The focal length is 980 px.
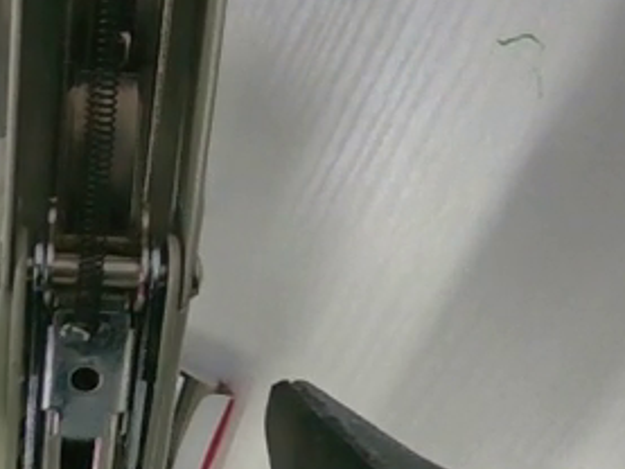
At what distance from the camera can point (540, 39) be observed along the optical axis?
0.884 feet

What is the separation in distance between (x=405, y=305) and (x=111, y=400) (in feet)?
0.568

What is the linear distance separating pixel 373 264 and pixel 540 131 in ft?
0.182

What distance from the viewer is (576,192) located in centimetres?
27.1

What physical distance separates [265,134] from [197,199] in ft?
0.579

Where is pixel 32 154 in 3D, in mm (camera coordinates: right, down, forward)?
(-32, -9, 109)

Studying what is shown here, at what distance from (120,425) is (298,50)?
7.09 inches

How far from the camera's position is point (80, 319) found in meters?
0.116

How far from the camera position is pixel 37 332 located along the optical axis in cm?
11.7

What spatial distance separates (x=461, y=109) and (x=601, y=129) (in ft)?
0.110

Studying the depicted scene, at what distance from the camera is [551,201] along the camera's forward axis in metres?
0.274

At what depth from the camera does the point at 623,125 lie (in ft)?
0.873

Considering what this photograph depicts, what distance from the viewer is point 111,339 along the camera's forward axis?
0.119 m

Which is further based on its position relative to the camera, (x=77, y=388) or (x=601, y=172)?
(x=601, y=172)

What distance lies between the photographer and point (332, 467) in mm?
116

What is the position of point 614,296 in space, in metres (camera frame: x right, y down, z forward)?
(0.074, 0.016, 0.272)

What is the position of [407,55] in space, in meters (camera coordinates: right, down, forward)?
(0.023, -0.048, 0.279)

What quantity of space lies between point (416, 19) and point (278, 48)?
0.126 ft

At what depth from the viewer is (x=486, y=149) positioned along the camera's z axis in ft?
0.908
